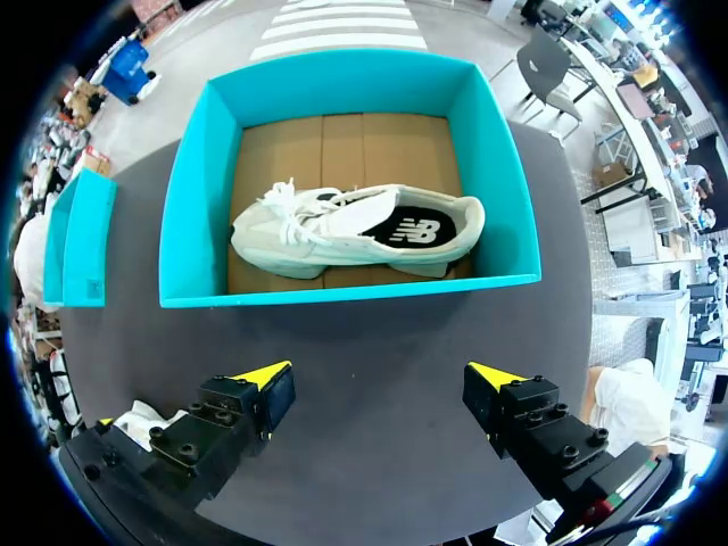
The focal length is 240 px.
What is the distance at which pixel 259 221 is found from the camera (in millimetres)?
239

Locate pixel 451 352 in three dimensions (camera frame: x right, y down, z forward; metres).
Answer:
(0.101, 0.103, 0.322)

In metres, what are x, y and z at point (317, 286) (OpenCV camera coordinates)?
(-0.082, 0.008, 0.308)

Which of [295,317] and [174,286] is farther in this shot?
[295,317]

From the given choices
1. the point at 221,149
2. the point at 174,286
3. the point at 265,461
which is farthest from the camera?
the point at 265,461

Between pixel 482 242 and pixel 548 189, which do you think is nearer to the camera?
pixel 482 242

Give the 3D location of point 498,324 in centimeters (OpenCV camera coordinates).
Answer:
(18.2, 6.9, 33.1)

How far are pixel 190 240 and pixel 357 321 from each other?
235 mm

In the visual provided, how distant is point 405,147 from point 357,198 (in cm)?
18.0

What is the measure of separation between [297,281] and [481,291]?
26.0cm

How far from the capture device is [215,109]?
0.679 ft

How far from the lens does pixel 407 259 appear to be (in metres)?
0.229

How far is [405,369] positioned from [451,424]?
0.130 metres

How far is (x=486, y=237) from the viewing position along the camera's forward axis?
285mm

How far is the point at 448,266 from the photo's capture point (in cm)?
32.0

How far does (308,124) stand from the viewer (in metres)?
0.314

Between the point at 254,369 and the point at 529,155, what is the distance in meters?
0.612

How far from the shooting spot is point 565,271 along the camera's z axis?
0.351 meters

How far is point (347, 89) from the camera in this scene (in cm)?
26.3

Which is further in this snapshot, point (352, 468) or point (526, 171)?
point (526, 171)

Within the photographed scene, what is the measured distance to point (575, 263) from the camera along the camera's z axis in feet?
1.164

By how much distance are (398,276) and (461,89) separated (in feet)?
0.994

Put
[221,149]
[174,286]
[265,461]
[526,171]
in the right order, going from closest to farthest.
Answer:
1. [174,286]
2. [221,149]
3. [265,461]
4. [526,171]
